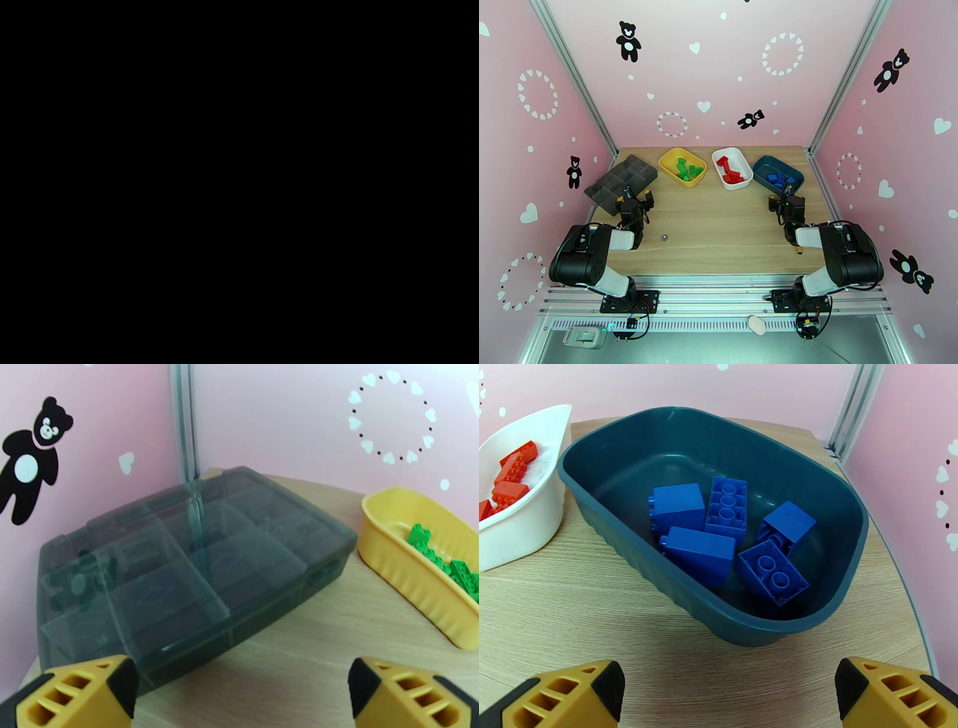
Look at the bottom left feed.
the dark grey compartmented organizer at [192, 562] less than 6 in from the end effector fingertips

yep

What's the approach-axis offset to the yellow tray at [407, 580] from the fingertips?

I'd say 0.120 m.

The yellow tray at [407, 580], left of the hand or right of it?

Right!

